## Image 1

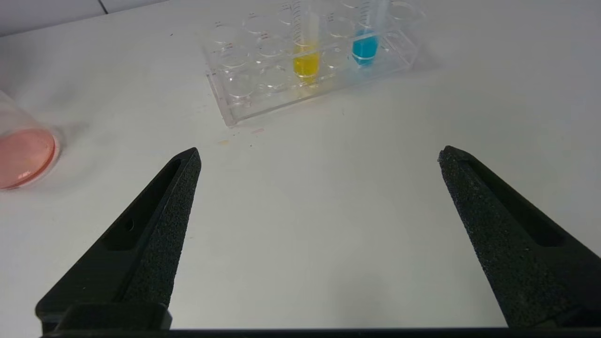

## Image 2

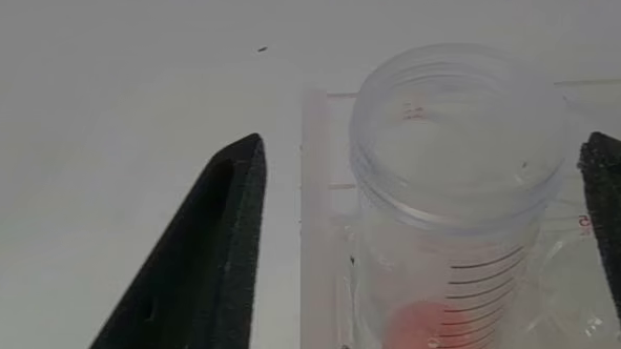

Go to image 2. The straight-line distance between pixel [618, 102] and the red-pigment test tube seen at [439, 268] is 18 cm.
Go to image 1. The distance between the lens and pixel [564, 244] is 7 cm.
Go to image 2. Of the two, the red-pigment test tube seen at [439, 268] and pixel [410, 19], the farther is pixel [410, 19].
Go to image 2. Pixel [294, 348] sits 21 cm from the camera.
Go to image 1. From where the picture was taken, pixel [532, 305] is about 7 cm away.
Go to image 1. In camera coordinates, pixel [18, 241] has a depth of 27 cm.
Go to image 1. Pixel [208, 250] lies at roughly 27 cm from the camera.
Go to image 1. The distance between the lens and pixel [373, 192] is 30 cm.
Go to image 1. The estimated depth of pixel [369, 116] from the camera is 35 cm.
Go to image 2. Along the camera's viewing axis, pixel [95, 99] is 29 cm out.
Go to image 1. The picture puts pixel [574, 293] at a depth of 6 cm.
